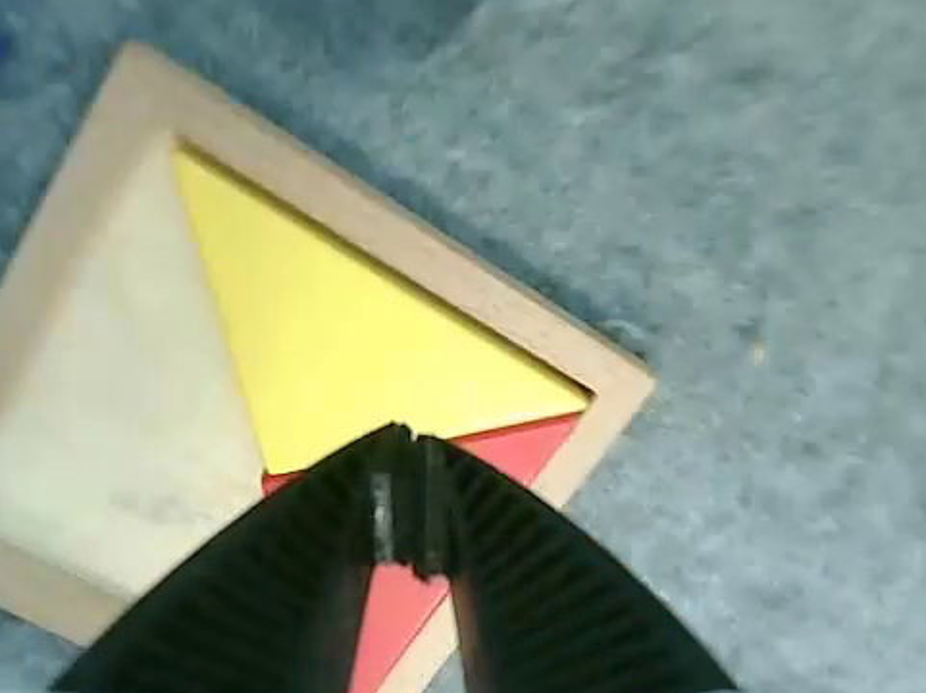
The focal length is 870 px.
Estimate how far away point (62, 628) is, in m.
0.193
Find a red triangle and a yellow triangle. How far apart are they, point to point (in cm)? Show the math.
Red triangle: at (520, 449), depth ≈ 18.2 cm
Yellow triangle: at (353, 324), depth ≈ 17.2 cm
Offset in the image plane ≈ 4.3 cm
Depth offset = 18.2 - 17.2 = 1.0 cm
Distance = √(offset in the image plane² + depth offset²) = √(4.3² + 1.0²) = 4.4 cm
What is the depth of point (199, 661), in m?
0.082
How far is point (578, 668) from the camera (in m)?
0.084
